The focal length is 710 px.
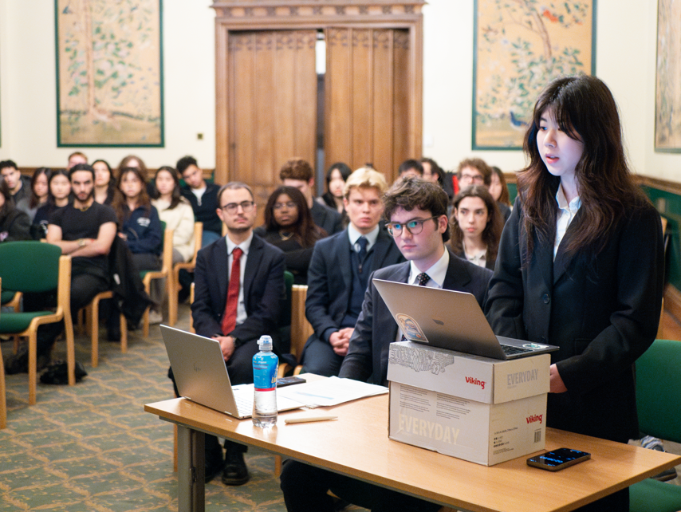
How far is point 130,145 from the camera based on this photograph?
8.23 meters

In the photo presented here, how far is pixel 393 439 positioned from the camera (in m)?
1.65

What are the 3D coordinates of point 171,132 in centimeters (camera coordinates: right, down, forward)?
(-196, -142, 817)

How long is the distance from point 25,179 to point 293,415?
7.24 metres

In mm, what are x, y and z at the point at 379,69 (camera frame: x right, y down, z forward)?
(445, -2100, 7977)

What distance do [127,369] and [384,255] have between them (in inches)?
92.1

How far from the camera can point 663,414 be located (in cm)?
211

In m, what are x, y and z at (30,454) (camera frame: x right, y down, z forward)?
(-1.46, 0.94, 3.33)

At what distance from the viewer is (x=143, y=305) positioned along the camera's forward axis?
5.15m

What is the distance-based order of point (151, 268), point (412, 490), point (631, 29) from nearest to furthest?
point (412, 490), point (151, 268), point (631, 29)

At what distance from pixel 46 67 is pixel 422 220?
7.23m

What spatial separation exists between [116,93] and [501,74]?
14.3 feet

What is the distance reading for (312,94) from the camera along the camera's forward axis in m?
8.09

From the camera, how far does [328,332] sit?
3.19 m

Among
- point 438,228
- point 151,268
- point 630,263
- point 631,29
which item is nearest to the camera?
point 630,263

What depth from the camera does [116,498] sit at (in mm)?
2873

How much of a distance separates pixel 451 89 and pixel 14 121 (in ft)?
16.9

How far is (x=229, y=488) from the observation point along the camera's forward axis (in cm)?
298

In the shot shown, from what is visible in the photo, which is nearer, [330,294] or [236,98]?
[330,294]

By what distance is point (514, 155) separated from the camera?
25.2 ft

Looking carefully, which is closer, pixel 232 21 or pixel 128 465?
pixel 128 465

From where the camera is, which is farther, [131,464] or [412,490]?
[131,464]

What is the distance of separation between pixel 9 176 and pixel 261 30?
3.14 m
